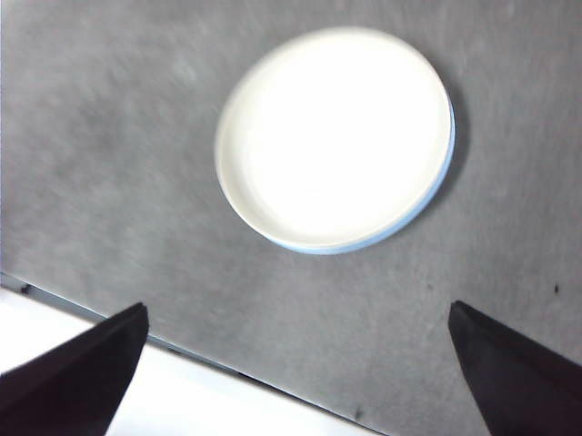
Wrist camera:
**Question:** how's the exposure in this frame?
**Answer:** Bright areas are blown out

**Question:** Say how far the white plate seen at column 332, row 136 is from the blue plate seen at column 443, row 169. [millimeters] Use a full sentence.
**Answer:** A straight line from the white plate seen at column 332, row 136 to the blue plate seen at column 443, row 169 would be 109 mm long.

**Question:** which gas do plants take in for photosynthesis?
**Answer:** Carbon dioxide

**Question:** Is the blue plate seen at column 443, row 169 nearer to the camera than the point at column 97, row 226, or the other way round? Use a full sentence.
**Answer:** Comparing the point at column 97, row 226 and the blue plate seen at column 443, row 169, the smaller distance from the camera belongs to the blue plate seen at column 443, row 169.

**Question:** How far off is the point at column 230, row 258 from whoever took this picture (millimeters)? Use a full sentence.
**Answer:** By my estimate, the point at column 230, row 258 is 379 mm from the camera.

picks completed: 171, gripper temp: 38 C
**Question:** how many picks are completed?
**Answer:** 171 picks have been completed.

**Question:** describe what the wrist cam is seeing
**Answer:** A plate with a white top and a light blue rim sits on a mottled dark grey surface, with dark gripper fingers at the lower corners and a bright white area along the bottom left.

